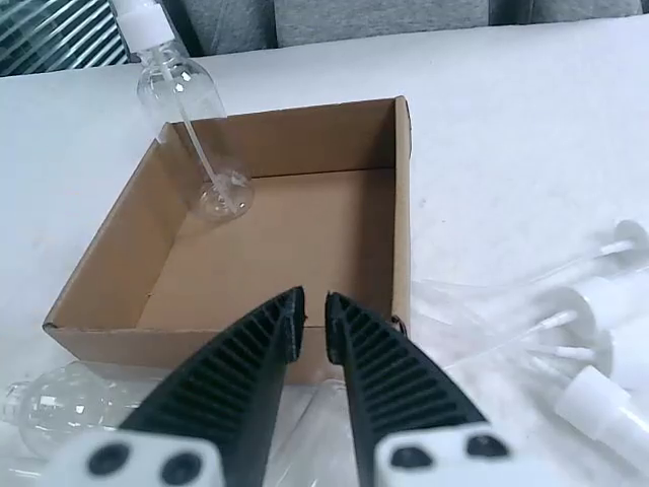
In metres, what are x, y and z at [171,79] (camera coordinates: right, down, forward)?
(-0.089, -0.089, 0.249)

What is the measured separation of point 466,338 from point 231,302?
0.126 metres

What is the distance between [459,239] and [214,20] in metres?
0.353

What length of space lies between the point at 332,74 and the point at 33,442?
1.111 ft

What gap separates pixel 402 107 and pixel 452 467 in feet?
0.742

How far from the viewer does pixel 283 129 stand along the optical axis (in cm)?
29.7

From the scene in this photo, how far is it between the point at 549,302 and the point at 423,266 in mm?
65

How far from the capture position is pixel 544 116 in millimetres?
321

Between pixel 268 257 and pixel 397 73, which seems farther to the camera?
pixel 397 73

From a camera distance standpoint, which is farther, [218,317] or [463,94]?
[463,94]

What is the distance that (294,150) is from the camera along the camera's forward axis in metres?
0.307

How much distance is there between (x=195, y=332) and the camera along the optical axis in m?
0.179

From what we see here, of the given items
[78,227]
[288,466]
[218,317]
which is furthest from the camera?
[78,227]

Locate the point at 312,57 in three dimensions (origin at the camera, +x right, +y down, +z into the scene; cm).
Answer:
(-2.1, -17.4, 42.8)

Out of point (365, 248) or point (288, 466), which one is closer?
point (288, 466)

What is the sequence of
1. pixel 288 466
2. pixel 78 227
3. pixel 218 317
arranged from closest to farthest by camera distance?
pixel 288 466 → pixel 218 317 → pixel 78 227

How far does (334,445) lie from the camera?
19.7 cm

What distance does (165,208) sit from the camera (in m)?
0.289

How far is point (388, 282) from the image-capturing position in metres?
0.245

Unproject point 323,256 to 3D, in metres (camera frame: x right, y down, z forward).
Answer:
(-0.007, 0.007, 0.264)

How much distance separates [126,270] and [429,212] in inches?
6.99

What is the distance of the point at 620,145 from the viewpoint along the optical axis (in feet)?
0.945

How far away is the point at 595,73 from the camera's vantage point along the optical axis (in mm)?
342
